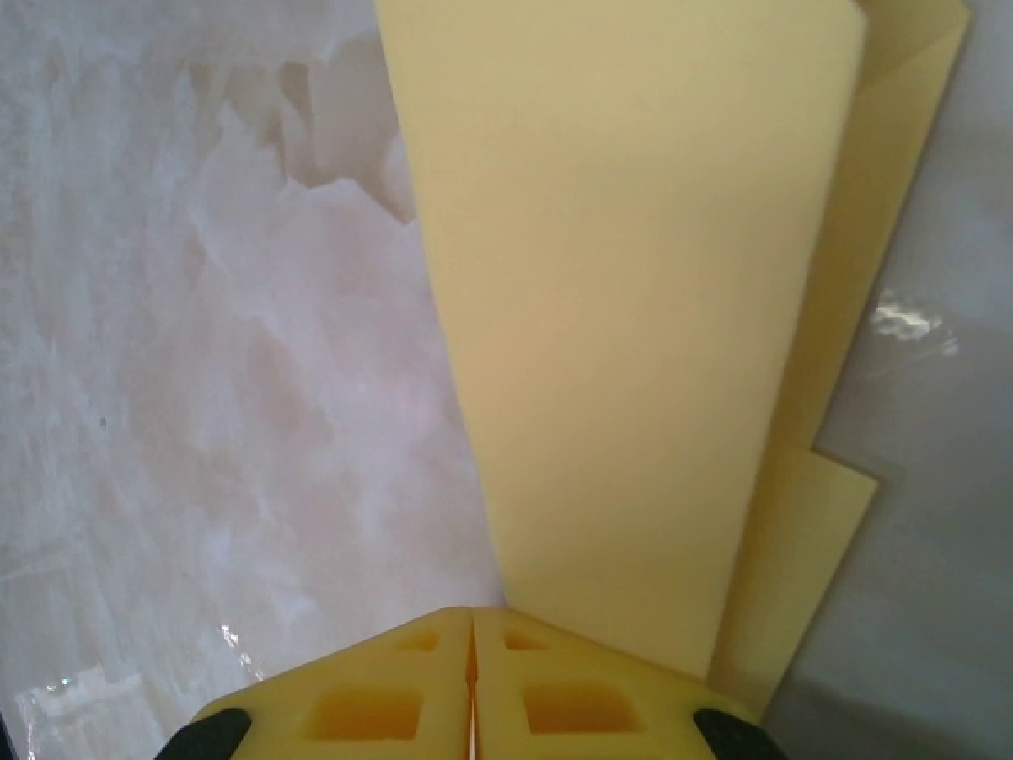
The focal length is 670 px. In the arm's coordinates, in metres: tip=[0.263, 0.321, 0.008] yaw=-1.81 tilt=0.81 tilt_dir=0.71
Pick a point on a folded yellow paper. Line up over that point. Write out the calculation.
Folded yellow paper: at (626, 282)
Where the gripper would land: (494, 632)
Error right in the image ≈ 0.025 m
Error up in the image ≈ 0.047 m
Image right, in the arm's axes = (cos(yaw), sin(yaw)) = (cos(-1.81), sin(-1.81)) = (-0.237, -0.972)
Image up, in the arm's axes = (-sin(yaw), cos(yaw)) = (0.972, -0.237)
Move = error right * image right + error up * image up = 0.025 * (-0.237, -0.972) + 0.047 * (0.972, -0.237) = (0.040, -0.035) m
New position = tip + move = (0.263, 0.321) + (0.040, -0.035) = (0.303, 0.286) m
Length of the move = sqrt(0.040^2 + (-0.035)^2) = 0.053 m
Lined up to begin with (within 0.02 m)? 0.053 >= 0.02, so no
